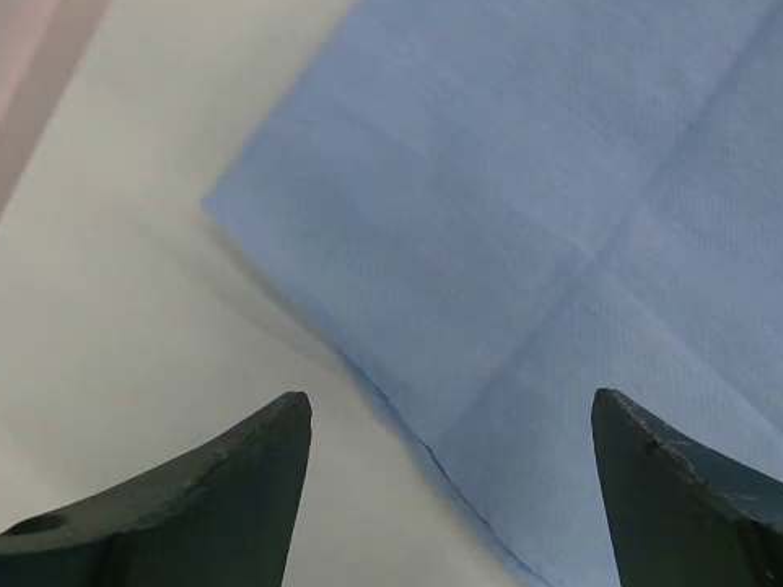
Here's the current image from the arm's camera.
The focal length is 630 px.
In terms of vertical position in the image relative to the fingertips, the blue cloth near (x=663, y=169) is further up.
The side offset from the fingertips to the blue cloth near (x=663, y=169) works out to 63 mm to the right.
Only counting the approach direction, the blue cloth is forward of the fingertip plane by 65 mm.
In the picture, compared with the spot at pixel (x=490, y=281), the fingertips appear lower.
